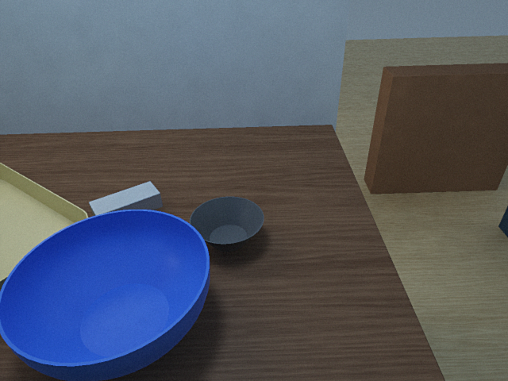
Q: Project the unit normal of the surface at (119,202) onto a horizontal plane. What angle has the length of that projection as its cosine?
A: 89 degrees
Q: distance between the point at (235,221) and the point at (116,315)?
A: 236 mm
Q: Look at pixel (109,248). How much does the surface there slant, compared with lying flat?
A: 53 degrees
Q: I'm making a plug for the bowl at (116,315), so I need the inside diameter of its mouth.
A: 231 mm
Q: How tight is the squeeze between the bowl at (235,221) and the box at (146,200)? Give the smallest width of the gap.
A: 100 mm
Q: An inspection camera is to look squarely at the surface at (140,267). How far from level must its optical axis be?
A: 55 degrees
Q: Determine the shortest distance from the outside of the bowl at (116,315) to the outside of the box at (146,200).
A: 93 mm
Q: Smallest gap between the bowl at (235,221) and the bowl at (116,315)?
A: 27 mm
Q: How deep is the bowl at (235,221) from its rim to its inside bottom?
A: 40 mm
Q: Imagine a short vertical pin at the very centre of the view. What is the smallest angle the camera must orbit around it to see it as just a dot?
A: 55 degrees
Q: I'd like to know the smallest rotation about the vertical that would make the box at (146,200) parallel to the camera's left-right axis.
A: 34 degrees
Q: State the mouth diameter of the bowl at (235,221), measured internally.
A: 115 mm
